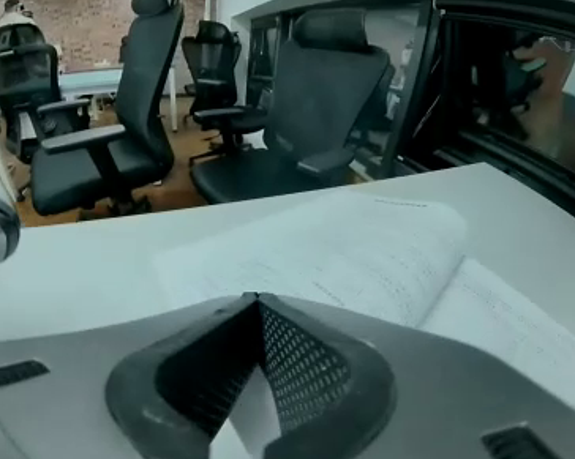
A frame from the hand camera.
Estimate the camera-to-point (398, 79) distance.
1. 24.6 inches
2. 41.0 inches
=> 2
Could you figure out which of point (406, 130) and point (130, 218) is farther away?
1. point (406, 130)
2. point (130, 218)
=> 1
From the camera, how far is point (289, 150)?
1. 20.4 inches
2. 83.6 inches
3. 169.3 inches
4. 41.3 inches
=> 4
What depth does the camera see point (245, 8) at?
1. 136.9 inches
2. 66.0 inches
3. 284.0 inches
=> 2
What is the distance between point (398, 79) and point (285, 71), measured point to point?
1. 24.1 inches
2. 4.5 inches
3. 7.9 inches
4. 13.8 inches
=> 1
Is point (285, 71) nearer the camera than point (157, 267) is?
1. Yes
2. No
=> 2
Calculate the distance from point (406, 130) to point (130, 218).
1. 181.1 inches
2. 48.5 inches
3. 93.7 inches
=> 2
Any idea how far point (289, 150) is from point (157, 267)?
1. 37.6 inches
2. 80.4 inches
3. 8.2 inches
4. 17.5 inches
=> 1
